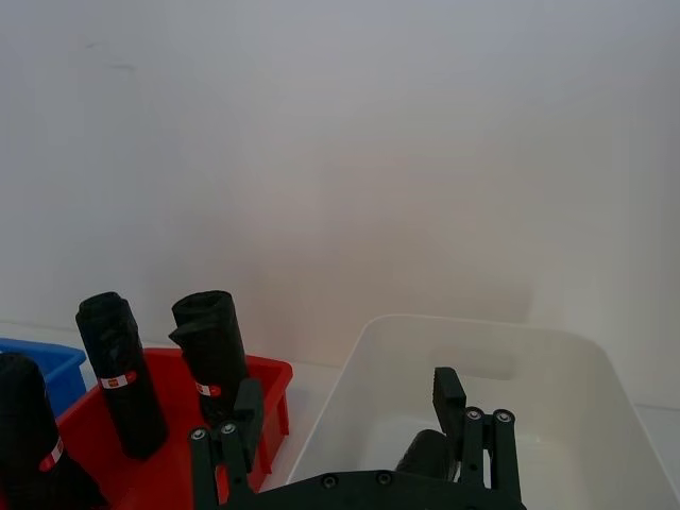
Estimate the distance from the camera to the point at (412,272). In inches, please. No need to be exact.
17 in
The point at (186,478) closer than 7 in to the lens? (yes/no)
No
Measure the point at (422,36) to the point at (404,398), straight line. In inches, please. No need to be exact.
13 in
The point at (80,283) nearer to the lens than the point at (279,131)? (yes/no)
No
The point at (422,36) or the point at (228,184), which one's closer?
The point at (422,36)
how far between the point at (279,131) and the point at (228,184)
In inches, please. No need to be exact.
3 in
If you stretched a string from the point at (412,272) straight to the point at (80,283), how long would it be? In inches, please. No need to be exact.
18 in
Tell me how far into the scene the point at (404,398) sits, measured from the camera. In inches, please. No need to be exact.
16 in
